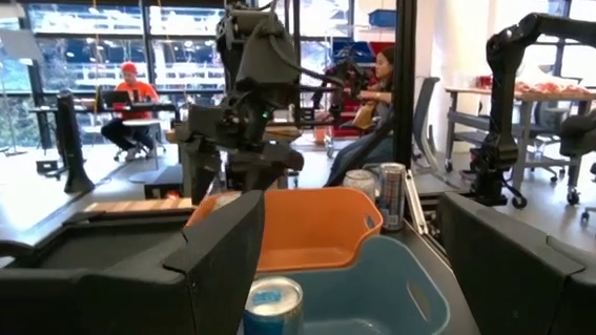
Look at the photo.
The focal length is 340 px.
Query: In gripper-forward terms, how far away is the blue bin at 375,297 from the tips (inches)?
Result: 10.1 inches
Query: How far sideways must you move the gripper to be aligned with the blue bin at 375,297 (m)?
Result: right by 0.060 meters
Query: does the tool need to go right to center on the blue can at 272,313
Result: no
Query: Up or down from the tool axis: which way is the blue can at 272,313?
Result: down
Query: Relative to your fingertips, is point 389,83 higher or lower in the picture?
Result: higher
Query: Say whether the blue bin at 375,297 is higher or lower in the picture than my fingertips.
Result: lower
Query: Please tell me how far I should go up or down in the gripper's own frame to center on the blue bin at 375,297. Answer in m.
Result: down by 0.280 meters
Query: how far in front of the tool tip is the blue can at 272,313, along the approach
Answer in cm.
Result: 12.0 centimeters
